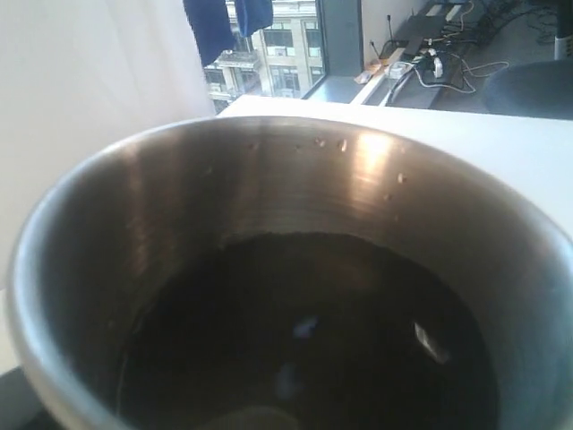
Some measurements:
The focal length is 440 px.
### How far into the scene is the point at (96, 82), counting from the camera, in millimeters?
around 521 mm

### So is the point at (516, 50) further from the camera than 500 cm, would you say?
no

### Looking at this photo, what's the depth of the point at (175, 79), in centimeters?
around 62.5 cm

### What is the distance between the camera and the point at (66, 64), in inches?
around 19.2 in

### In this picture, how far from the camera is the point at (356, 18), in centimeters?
around 197.1 cm

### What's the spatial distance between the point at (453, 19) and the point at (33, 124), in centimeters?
around 234.1 cm

